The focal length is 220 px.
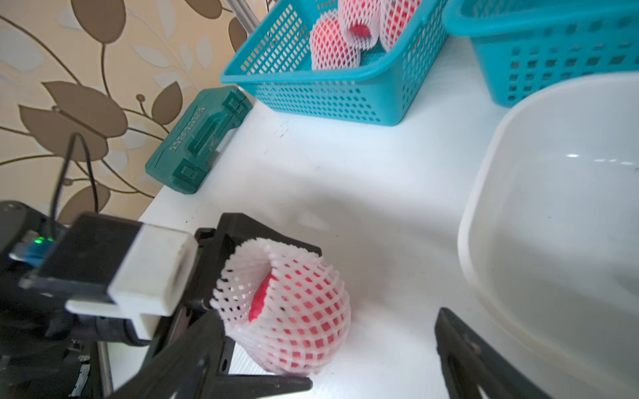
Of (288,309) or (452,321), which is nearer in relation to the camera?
(452,321)

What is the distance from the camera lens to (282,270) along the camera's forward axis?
137 mm

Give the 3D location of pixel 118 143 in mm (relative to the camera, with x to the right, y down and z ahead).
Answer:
(-503, -121, 546)

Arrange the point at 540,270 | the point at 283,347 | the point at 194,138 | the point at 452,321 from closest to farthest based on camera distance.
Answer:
the point at 452,321, the point at 283,347, the point at 540,270, the point at 194,138

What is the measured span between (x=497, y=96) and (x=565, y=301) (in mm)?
169

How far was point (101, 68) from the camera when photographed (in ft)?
1.619

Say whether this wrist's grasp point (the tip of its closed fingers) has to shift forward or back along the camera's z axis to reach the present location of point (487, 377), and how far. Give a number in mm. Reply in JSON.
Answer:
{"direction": "back", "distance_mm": 29}

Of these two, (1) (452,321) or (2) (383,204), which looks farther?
(2) (383,204)

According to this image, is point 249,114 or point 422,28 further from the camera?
point 249,114

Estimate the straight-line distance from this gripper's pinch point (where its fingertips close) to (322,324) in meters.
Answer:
0.051

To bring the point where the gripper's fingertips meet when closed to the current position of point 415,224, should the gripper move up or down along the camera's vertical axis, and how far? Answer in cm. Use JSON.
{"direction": "up", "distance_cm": 2.5}

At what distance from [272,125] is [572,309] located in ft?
1.424

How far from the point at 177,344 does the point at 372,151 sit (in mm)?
251

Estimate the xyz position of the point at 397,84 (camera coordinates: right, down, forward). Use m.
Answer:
(0.076, -0.107, 0.231)

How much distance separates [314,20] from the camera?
0.476 m

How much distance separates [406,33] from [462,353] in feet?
0.735

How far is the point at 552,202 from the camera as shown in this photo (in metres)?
0.169

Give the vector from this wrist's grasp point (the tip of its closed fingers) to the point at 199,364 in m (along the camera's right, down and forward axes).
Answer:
(-0.047, 0.007, -0.013)

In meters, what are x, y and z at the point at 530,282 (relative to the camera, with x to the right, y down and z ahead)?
(0.143, 0.056, 0.155)

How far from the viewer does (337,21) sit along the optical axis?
1.137 ft

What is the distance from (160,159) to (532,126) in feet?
2.051

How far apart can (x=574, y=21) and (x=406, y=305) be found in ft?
0.662

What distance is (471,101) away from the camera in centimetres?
24.2

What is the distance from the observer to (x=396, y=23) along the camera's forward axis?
0.944ft

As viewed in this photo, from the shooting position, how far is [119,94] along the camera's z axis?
0.525m

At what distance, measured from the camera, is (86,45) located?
46.9 centimetres

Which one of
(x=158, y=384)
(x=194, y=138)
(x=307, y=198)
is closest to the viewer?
(x=158, y=384)
